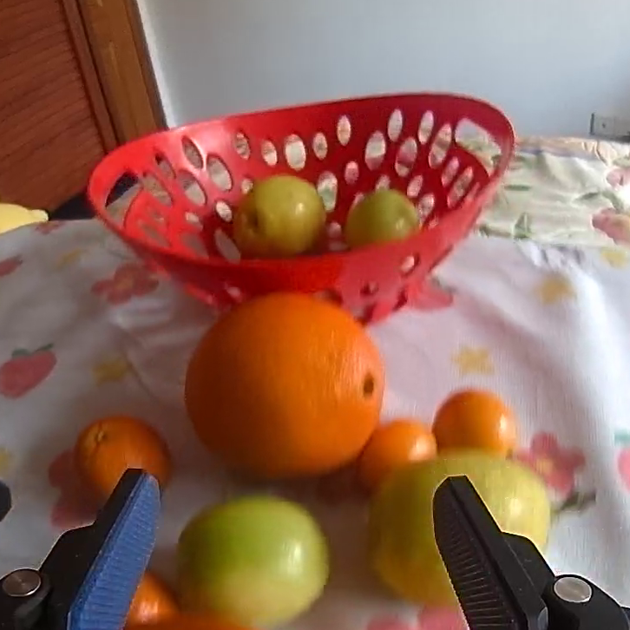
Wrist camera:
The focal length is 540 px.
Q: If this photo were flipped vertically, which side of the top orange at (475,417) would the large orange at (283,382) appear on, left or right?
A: Left
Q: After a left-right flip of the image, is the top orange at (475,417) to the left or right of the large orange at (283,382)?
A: Left
